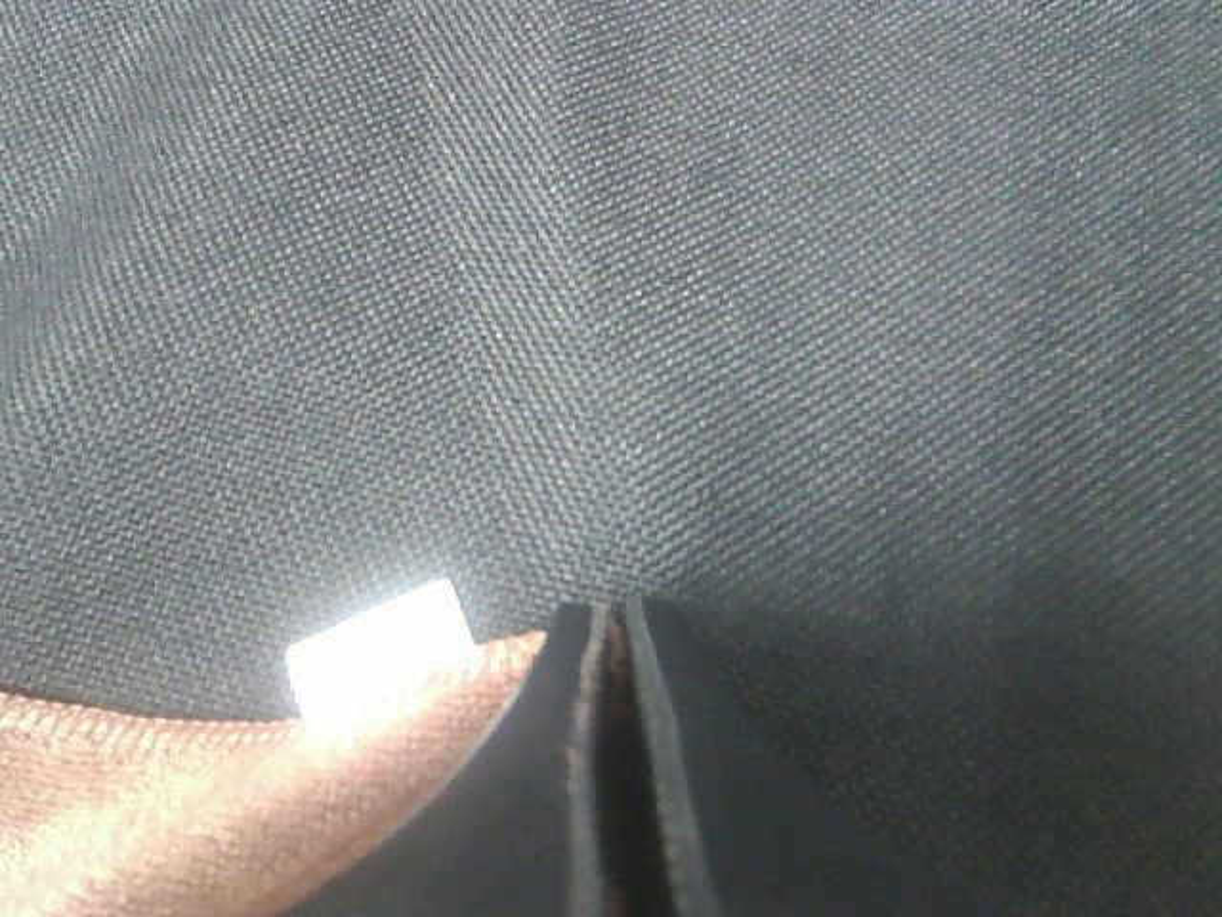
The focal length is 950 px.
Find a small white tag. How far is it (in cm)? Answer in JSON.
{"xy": [379, 640], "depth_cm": 12.7}
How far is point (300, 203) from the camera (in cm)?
14.4
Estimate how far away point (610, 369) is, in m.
0.13
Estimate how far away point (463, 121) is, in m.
0.14
